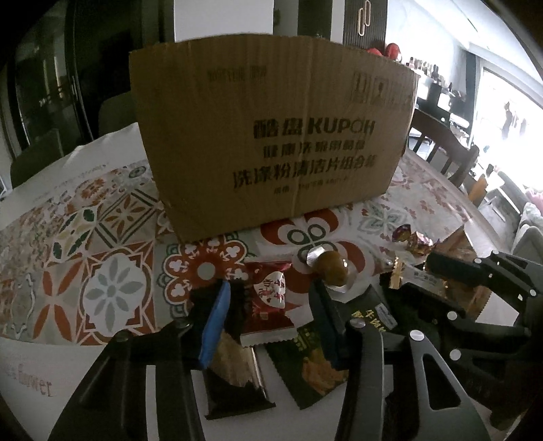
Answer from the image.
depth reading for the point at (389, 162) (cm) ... 18
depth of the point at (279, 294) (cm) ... 12
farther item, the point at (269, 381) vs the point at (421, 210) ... point at (421, 210)
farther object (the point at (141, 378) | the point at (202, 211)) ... point at (202, 211)
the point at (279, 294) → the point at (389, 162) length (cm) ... 17
